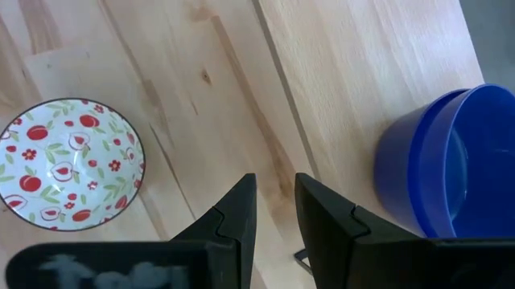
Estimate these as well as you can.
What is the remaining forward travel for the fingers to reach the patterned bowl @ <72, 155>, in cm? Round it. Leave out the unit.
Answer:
16
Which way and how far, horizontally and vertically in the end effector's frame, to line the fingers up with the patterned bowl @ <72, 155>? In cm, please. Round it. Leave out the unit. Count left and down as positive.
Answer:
[20, 5]
